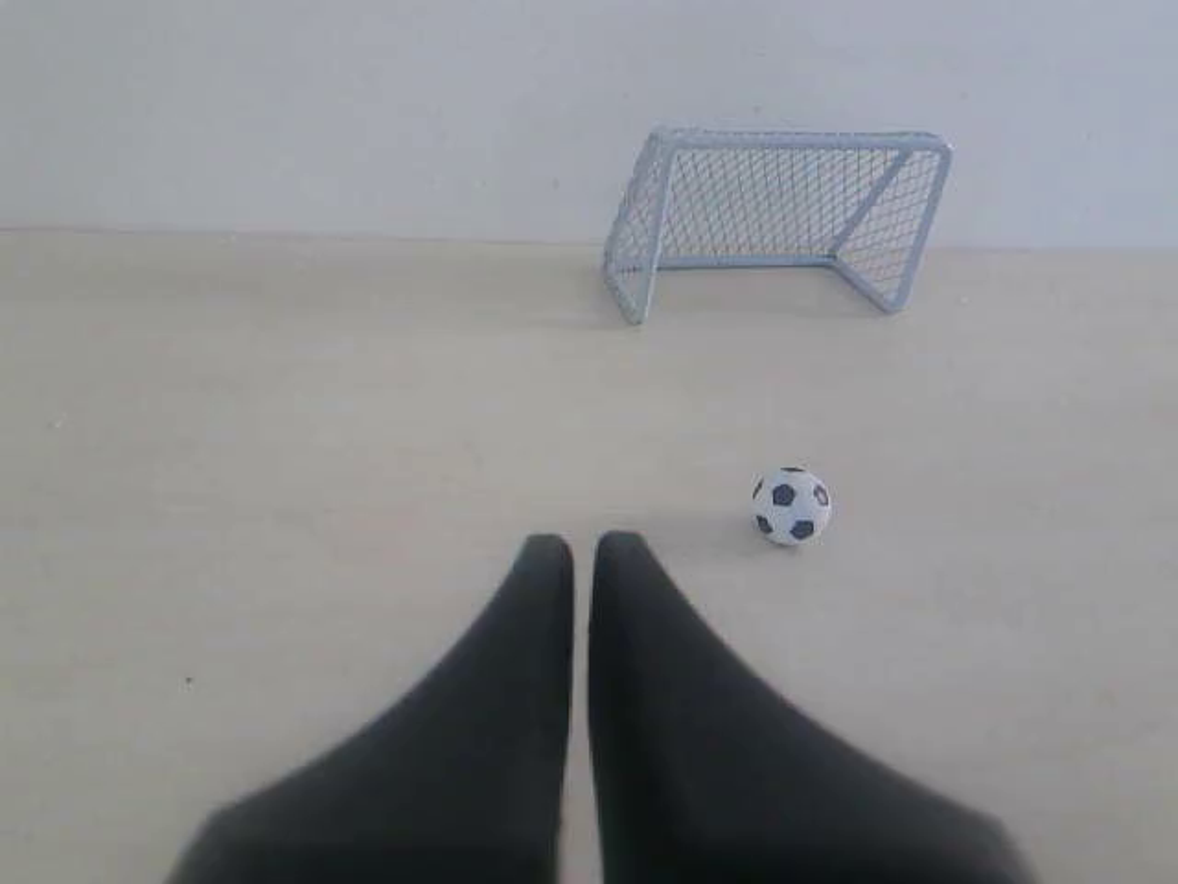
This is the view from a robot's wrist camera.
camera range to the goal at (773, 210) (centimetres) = 69.3
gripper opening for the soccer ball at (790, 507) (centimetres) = 3.6
